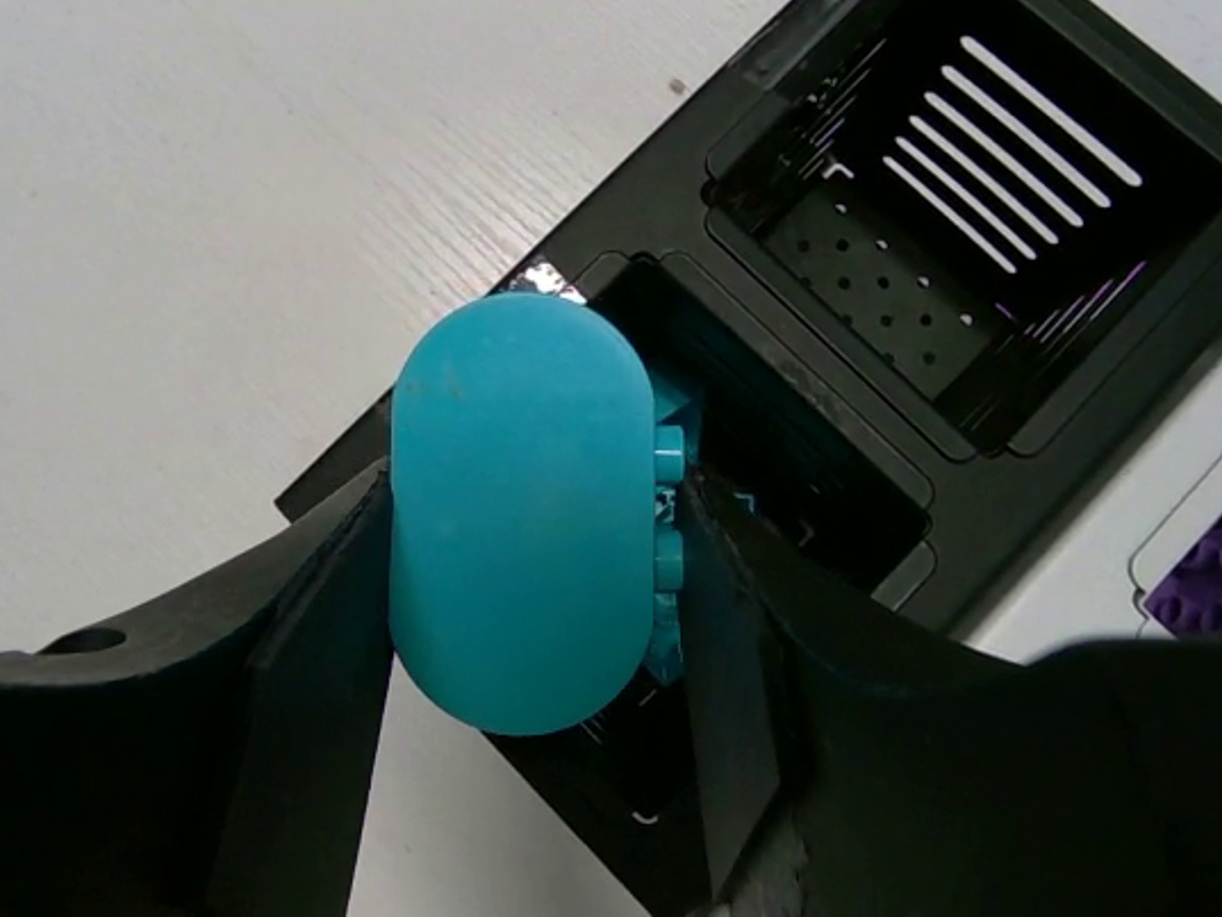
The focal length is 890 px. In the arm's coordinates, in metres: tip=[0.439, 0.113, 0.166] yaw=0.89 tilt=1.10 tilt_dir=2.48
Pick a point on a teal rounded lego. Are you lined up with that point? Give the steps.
Teal rounded lego: pixel (519, 508)
Going straight down, the gripper lands at: (543, 483)
Offset right in the image ≈ -0.001 m
Offset up in the image ≈ -0.006 m
Image right, in the arm's axes = (cos(yaw), sin(yaw)) = (cos(0.89), sin(0.89)) = (0.629, 0.777)
Image up, in the arm's axes = (-sin(yaw), cos(yaw)) = (-0.777, 0.629)
Move = offset right * image right + offset up * image up = -0.001 * (0.629, 0.777) + (-0.006) * (-0.777, 0.629) = (0.004, -0.005) m
Goal = tip + move = (0.439, 0.113) + (0.004, -0.005) = (0.443, 0.108) m
Length of the move = sqrt(0.004^2 + (-0.005)^2) = 0.006 m
Lined up (within 0.02 m)? 0.006 < 0.02, so yes
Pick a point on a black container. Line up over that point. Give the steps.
Black container: pixel (661, 226)
Going straight down, the gripper lands at: (543, 483)
Offset right in the image ≈ 0.021 m
Offset up in the image ≈ 0.052 m
Image right, in the arm's axes = (cos(yaw), sin(yaw)) = (cos(0.89), sin(0.89)) = (0.629, 0.777)
Image up, in the arm's axes = (-sin(yaw), cos(yaw)) = (-0.777, 0.629)
Move = offset right * image right + offset up * image up = 0.021 * (0.629, 0.777) + 0.052 * (-0.777, 0.629) = (-0.027, 0.049) m
Goal = tip + move = (0.439, 0.113) + (-0.027, 0.049) = (0.412, 0.162) m
Length of the move = sqrt((-0.027)^2 + 0.049^2) = 0.056 m
Already lined up (within 0.02 m)? 0.056 >= 0.02, so no
